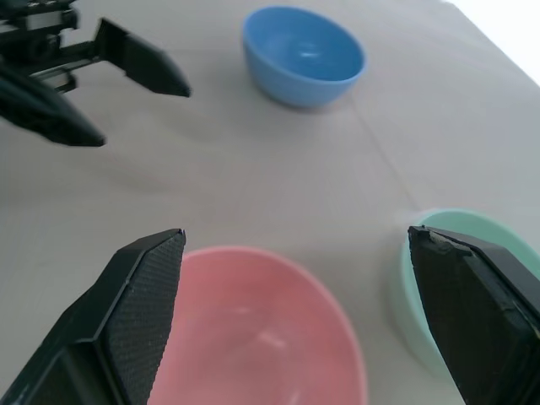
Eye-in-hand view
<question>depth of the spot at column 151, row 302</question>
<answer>Around 7.4 centimetres</answer>
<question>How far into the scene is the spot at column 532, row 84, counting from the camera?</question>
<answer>Around 55.9 centimetres</answer>
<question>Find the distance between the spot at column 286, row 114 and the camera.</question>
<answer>Around 34.7 centimetres</answer>
